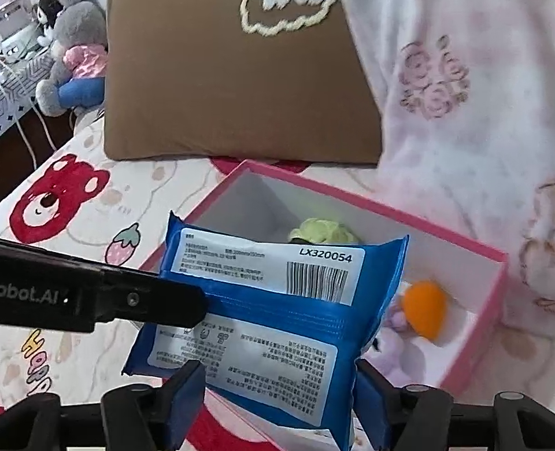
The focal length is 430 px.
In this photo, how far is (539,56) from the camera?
0.27 meters

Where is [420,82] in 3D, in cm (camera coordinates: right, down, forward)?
(12.5, -12.9, 35.4)

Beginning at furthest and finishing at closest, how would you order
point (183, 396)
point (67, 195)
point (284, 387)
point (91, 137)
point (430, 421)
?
point (91, 137) → point (67, 195) → point (284, 387) → point (183, 396) → point (430, 421)

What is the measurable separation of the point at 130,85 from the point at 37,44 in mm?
968

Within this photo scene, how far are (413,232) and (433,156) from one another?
2.96 inches

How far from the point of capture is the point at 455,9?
0.981ft

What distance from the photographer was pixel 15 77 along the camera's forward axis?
1.14m

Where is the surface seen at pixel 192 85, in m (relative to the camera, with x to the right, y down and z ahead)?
(-0.123, -0.208, 0.607)

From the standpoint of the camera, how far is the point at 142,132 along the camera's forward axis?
71.2 centimetres

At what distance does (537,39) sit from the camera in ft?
0.87

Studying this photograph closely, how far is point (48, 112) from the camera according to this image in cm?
112.6

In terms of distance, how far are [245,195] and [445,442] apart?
0.42 metres

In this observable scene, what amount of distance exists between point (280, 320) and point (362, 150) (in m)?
0.39

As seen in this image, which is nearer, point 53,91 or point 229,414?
point 229,414

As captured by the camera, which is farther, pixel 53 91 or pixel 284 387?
pixel 53 91

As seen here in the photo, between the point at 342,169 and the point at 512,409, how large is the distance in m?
0.49

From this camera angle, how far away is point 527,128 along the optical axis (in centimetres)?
29.3

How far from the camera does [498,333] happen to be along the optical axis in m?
0.35

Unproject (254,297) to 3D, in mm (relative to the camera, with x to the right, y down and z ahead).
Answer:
(-8, 26, 152)

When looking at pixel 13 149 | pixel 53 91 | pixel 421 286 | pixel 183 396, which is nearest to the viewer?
pixel 183 396

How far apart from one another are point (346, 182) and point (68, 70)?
3.358 feet

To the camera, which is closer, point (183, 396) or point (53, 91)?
point (183, 396)

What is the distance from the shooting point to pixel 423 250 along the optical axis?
1.175ft
